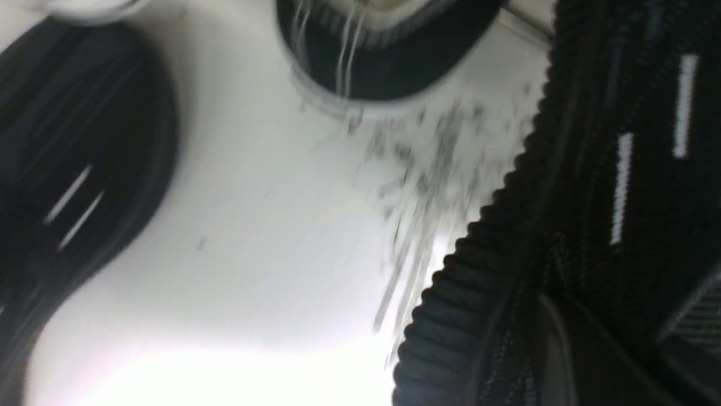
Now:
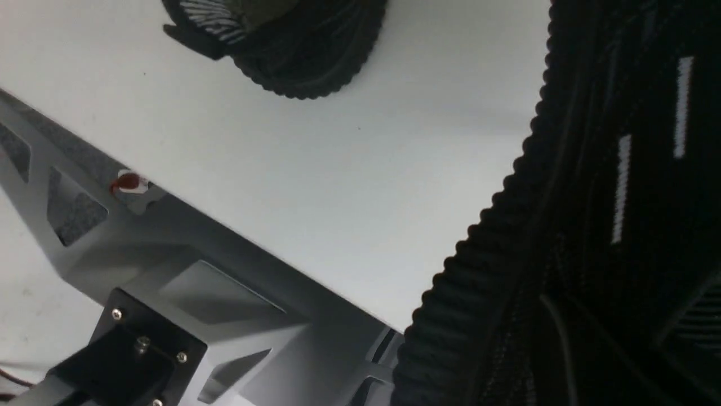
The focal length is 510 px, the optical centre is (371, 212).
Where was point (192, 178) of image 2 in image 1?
out of view
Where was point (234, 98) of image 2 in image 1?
out of view
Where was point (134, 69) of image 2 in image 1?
out of view
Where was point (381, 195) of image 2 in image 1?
out of view
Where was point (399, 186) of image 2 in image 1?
out of view
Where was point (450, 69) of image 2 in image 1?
out of view
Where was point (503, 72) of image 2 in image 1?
out of view
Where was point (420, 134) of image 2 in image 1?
out of view
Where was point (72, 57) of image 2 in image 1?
out of view
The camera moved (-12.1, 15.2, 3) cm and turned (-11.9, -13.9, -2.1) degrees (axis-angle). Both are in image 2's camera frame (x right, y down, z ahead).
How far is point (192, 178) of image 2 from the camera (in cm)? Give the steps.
Match in image 1: out of view, so can't triangulate
Depth by eye ~ 32.9 cm
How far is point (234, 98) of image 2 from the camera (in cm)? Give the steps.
Match in image 1: out of view, so can't triangulate
Depth by eye ~ 31.4 cm
